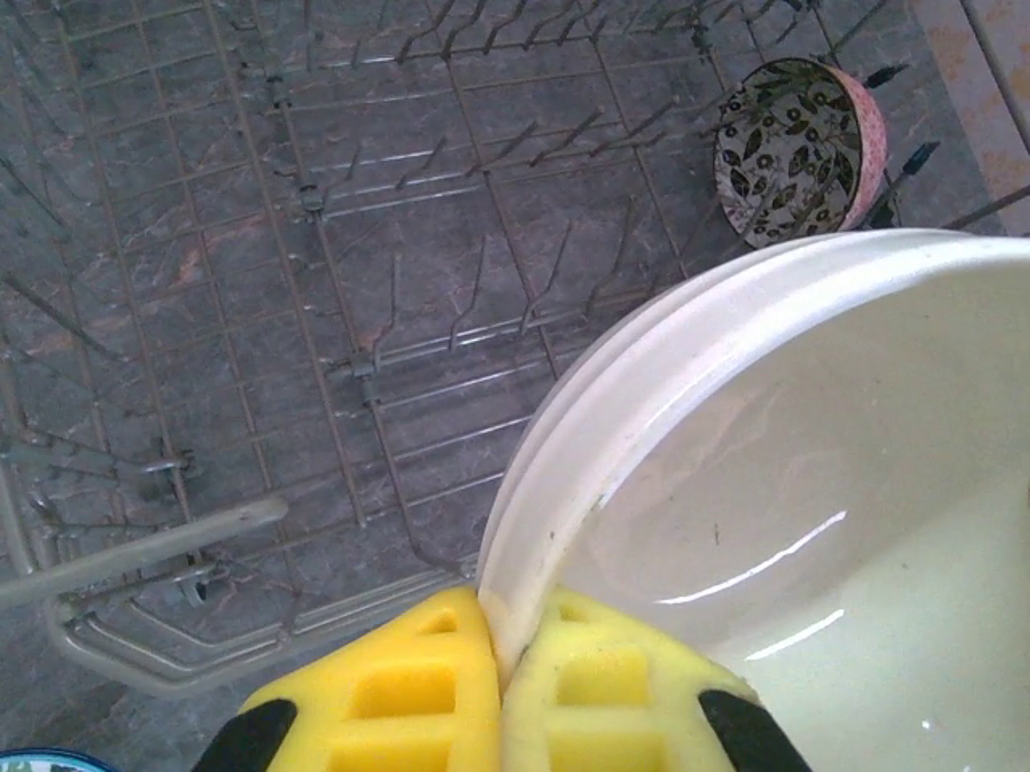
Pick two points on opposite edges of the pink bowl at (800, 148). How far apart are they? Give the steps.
Real span ≈ 11.2 cm
Opposite edges: (713, 165), (886, 129)
Span in pixels = √((886 - 713)² + (165 - 129)²) = 177 px
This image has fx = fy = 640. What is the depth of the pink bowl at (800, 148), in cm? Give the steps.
Distance from the camera = focal length × real span / span in pixels = 640 × 11.2 / 177 = 40.5 cm
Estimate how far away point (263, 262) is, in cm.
38.0
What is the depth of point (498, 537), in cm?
8.2
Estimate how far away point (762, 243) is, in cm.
42.3
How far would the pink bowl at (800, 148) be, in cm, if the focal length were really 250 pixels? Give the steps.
Distance from the camera = focal length × real span / span in pixels = 250 × 11.2 / 177 = 15.8 cm
